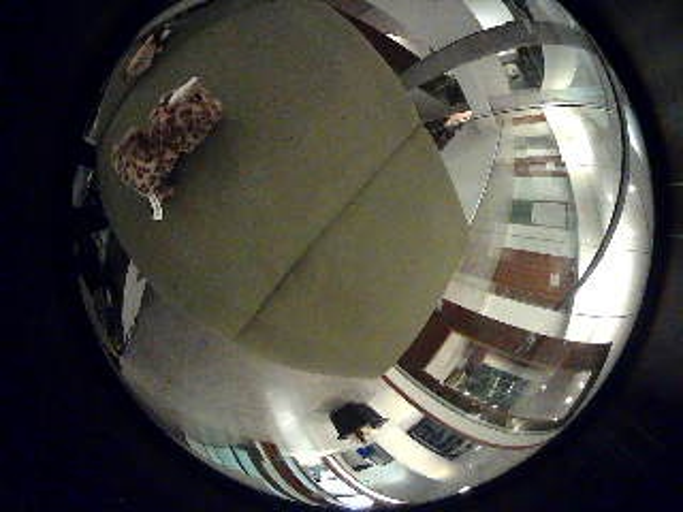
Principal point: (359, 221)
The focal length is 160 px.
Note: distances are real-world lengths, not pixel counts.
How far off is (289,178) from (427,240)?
1.356ft

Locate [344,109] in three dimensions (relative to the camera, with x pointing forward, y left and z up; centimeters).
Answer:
(28.5, 3.0, 22.2)

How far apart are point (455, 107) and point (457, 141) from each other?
8.624 ft

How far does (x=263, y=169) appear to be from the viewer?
222 millimetres

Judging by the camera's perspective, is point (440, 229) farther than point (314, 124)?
Yes

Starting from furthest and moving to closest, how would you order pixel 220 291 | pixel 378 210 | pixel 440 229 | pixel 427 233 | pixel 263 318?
pixel 440 229, pixel 427 233, pixel 378 210, pixel 263 318, pixel 220 291

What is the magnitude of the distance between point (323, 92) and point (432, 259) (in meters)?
0.544

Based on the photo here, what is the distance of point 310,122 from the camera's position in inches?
9.97

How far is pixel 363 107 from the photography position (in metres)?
0.308

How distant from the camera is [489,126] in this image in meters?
3.104

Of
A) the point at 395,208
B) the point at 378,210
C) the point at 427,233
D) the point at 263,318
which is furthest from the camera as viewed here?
the point at 427,233

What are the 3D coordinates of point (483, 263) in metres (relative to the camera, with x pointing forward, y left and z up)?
(1.576, -1.504, -0.545)

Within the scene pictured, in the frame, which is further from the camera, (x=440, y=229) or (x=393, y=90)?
(x=440, y=229)

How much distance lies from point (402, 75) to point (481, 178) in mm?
3790

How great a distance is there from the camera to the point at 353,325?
0.343 m

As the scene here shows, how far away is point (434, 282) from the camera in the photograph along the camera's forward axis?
0.516 meters

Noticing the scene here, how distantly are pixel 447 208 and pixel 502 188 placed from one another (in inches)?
105.26

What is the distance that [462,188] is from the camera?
2.299 m

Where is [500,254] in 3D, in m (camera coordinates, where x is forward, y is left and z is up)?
(1.518, -1.745, -0.450)

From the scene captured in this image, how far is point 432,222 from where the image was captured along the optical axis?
467 mm

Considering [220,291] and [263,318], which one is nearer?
[220,291]

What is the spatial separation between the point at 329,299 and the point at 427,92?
271.98 inches

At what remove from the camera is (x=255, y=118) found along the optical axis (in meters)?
0.202
